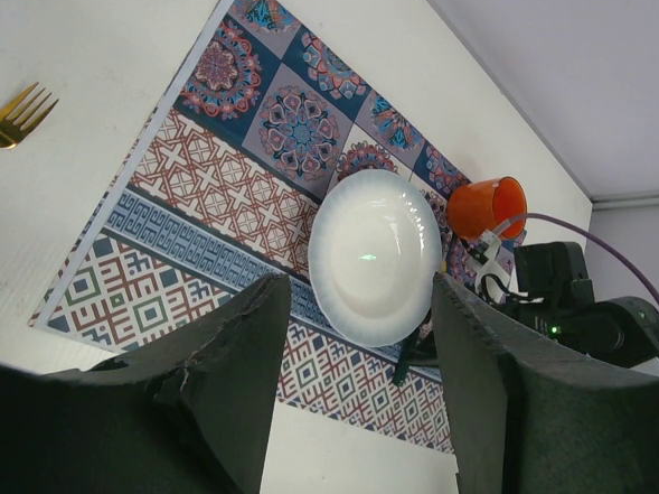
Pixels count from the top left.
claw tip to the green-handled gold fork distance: 0.344 m
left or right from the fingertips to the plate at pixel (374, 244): Right
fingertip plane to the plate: 0.258 m
